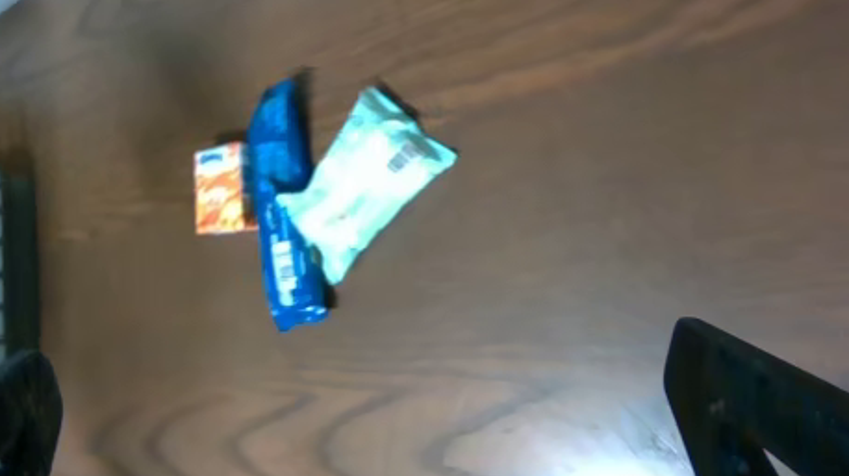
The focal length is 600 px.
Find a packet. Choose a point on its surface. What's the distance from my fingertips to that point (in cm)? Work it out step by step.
Where the fingertips would meet: at (343, 384), depth: about 9.5 cm
Packet: at (384, 160), depth: about 41.5 cm
Ahead = object depth - fingertip depth = 41.5 - 9.5 = 32.0 cm
Right of the fingertips: about 2.7 cm
Down from the fingertips: about -3.8 cm
Distance = sqrt(ahead^2 + right^2 + down^2) = sqrt(32.0^2 + 2.7^2 + (-3.8)^2) = 32.3 cm
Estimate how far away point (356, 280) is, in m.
0.456
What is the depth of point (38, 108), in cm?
75.5
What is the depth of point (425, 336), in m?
0.419
